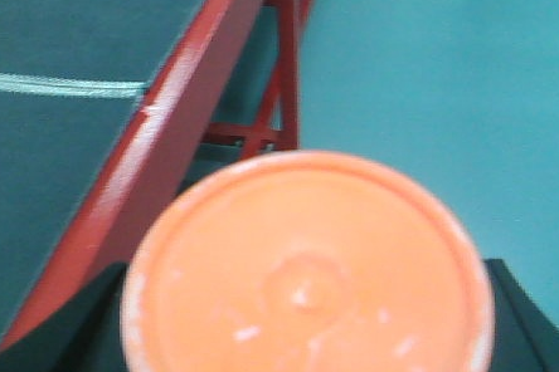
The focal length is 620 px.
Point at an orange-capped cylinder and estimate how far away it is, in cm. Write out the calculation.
Pixel: (305, 297)
Endpoints: (122, 302), (491, 302)
Size in pixels = 491 - 122 = 369 px
True size ≈ 5.4 cm
Depth = focal length × true size / size in pixels = 620 × 5.4 / 369 = 9.1 cm
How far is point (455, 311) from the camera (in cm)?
9.1
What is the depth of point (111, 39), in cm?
73.5
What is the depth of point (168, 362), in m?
0.087
